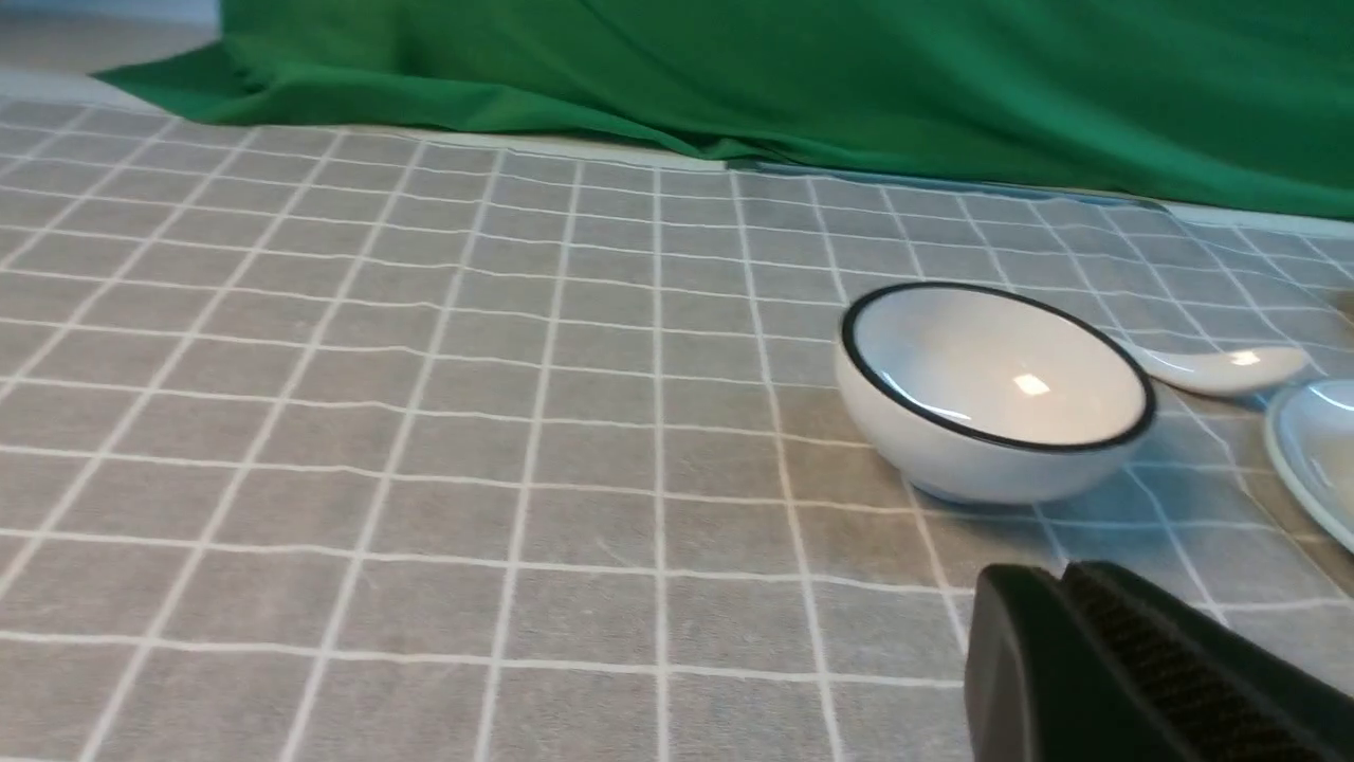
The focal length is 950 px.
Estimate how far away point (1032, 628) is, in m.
0.10
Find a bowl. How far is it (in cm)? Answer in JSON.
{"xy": [999, 398], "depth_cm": 36.9}
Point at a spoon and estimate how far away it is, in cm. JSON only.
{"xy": [1224, 374], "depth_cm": 43.1}
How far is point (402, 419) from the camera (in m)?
0.36
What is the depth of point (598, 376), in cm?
39.5
